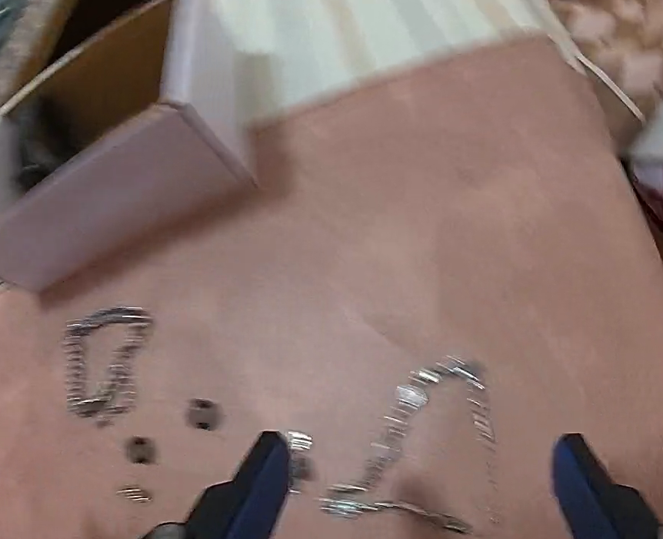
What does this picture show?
It shows silvery chains and small pieces laid out on a pink surface near an open box, with a gripper's dark fingers in the foreground.
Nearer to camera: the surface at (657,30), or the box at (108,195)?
Of the box at (108,195) and the surface at (657,30), the one nearer the lens is the box at (108,195).
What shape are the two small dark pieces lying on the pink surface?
They look roughly round, though the image is blurry.
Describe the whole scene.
A pink surface has silvery chains and a few small pieces scattered across its lower part, with an open pale box at the upper left. Pale striped fabric shows behind it at the top. Two dark gripper fingers reach in from the bottom edge, and the picture is somewhat blurry.
